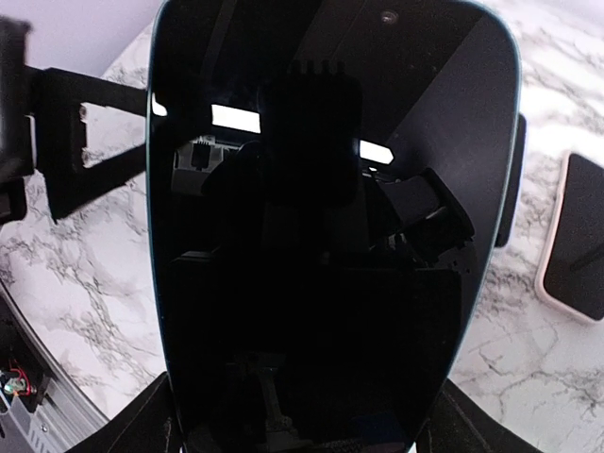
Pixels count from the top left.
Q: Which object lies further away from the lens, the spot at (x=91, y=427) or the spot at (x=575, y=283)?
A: The spot at (x=91, y=427)
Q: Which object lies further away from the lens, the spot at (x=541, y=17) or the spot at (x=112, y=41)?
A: The spot at (x=112, y=41)
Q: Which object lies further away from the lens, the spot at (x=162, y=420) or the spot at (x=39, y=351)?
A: The spot at (x=39, y=351)
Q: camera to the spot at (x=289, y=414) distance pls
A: About 7.7 cm
